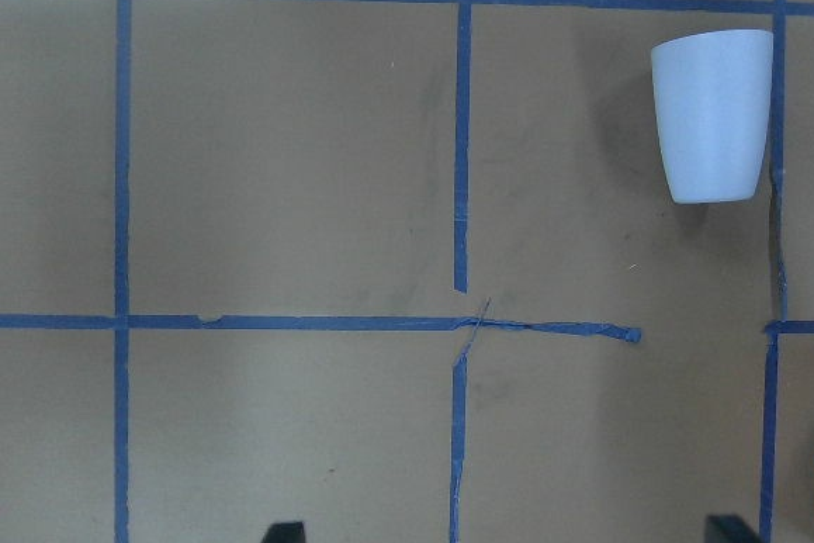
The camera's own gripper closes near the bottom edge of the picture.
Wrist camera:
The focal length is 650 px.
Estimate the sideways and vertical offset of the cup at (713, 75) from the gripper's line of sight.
Relative to where the gripper currently aims, the cup at (713, 75) lies 0.15 metres to the right and 0.17 metres up.
